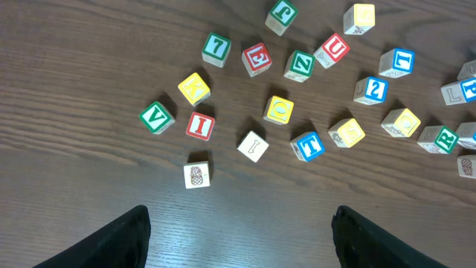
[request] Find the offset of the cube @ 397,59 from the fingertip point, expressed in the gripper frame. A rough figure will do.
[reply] 22 cm right, then 2 cm up, then 27 cm forward
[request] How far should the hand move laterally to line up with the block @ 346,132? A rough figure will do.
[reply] 14 cm right
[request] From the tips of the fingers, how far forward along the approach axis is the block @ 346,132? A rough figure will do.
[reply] 22 cm
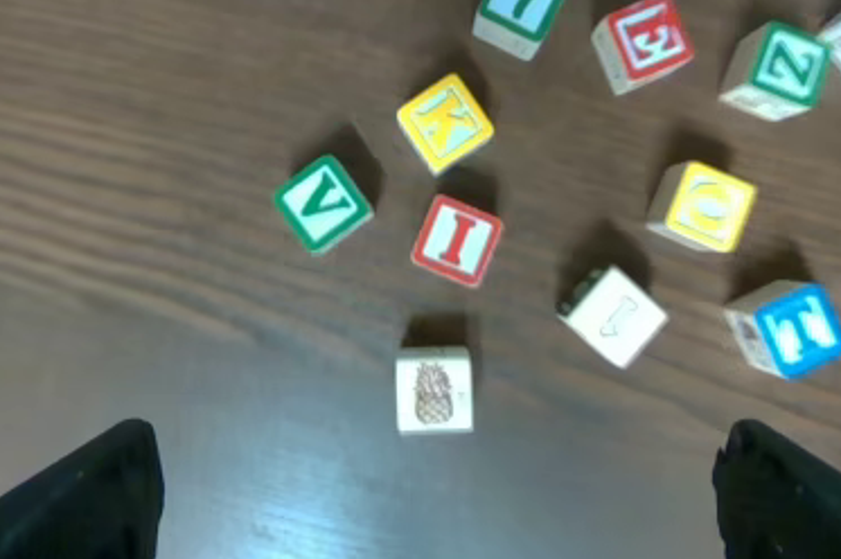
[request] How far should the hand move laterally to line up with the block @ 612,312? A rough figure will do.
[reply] 7 cm right
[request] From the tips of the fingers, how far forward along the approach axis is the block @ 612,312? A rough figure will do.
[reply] 18 cm
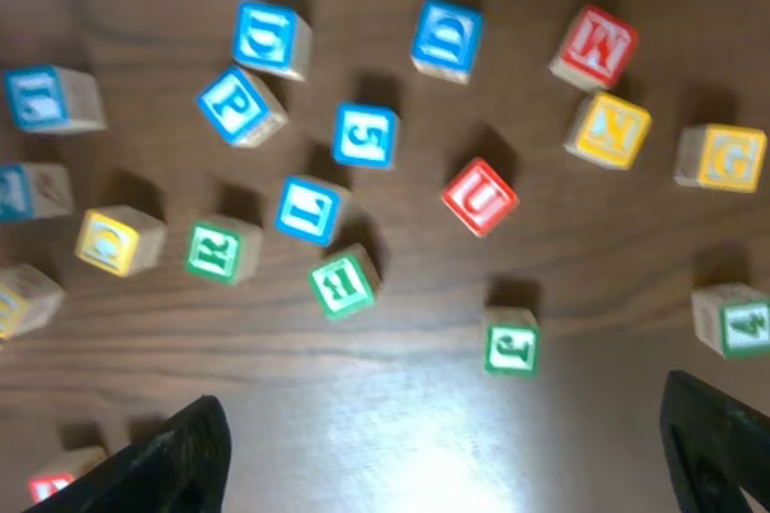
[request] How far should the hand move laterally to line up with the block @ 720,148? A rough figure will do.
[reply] 15 cm right
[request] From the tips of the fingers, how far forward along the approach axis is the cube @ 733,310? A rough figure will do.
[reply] 16 cm
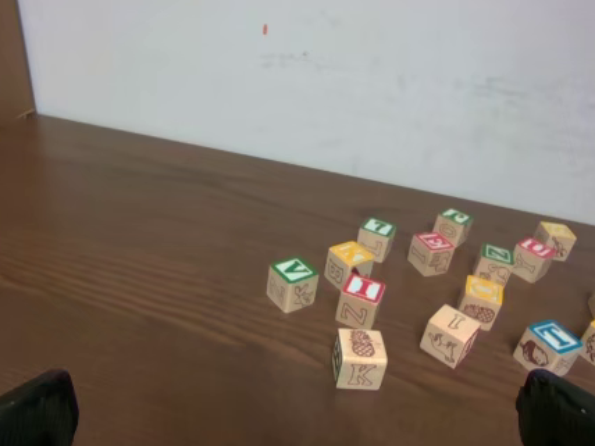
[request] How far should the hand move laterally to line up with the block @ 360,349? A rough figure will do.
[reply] 4 cm right
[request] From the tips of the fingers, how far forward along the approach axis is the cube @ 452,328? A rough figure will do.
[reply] 20 cm
